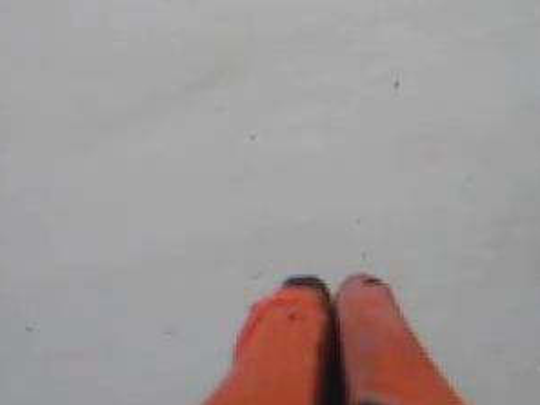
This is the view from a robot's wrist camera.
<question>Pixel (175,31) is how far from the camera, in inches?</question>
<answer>Roughly 21.6 inches from the viewpoint.</answer>
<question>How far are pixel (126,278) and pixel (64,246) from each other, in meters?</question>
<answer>~0.040 meters</answer>
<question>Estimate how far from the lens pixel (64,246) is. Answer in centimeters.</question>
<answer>I'd estimate 45.1 centimeters.</answer>
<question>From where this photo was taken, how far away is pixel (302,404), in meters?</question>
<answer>About 0.087 meters from the camera.</answer>
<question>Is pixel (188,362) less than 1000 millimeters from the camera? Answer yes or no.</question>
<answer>yes</answer>
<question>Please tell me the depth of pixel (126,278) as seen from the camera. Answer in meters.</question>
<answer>About 0.434 meters.</answer>
